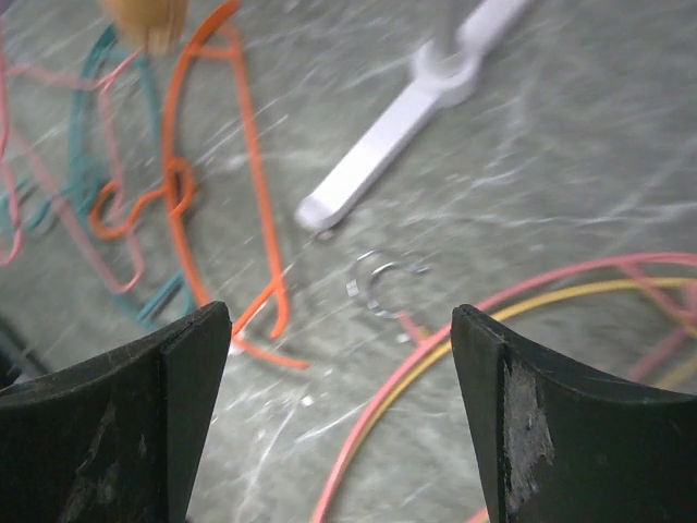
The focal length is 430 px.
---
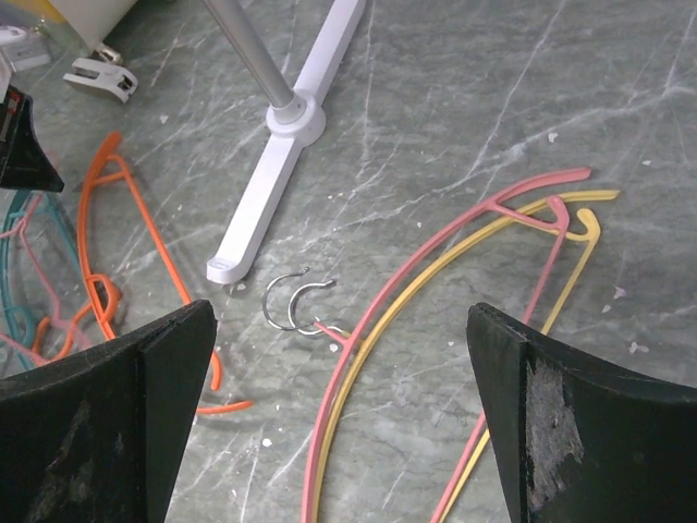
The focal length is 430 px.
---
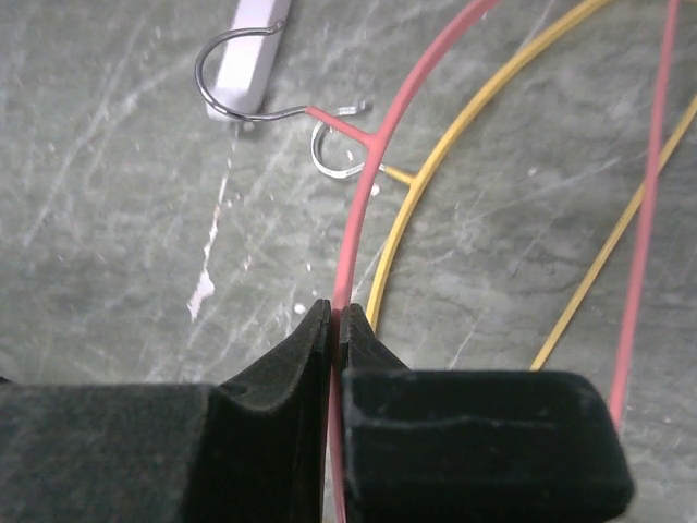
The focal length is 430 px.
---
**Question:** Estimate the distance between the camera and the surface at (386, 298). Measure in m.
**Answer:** Roughly 0.277 meters.

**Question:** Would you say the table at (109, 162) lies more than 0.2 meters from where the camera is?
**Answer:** yes

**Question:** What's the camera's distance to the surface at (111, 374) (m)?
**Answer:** Somewhere near 0.343 meters.

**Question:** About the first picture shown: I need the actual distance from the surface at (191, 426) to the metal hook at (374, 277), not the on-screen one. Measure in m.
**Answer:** Just about 0.263 meters.

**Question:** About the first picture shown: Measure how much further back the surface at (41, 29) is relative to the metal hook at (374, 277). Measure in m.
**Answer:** About 0.138 meters further away.

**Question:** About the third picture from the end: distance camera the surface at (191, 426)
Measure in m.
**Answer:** It's about 0.113 meters away.

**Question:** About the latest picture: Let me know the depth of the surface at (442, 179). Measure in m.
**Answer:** It's 0.271 meters away.

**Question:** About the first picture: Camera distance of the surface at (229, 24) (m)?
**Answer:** It's 0.459 meters away.

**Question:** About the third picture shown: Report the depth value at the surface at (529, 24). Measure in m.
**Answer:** The surface at (529, 24) sits about 0.262 meters away.

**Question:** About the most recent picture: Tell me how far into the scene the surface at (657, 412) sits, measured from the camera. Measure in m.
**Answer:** Looks like 0.225 meters.

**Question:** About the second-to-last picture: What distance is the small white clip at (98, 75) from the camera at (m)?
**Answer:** 0.546 meters or so.

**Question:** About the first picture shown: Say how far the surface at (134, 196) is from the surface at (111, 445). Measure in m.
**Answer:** Straight line: 0.406 meters.

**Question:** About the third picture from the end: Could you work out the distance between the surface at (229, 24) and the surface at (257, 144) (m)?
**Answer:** About 0.153 meters apart.

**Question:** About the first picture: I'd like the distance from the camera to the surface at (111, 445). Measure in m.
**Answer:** Depth: 0.077 meters.

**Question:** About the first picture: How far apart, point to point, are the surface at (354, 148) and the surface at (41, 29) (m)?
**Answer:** 0.433 meters or so.

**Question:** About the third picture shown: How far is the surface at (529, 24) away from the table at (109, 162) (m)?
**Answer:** Looks like 0.338 meters.

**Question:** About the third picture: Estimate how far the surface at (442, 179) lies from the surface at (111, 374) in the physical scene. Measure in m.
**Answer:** Close to 0.299 meters.

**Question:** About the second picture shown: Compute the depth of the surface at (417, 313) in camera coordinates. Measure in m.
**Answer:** Roughly 0.357 meters.

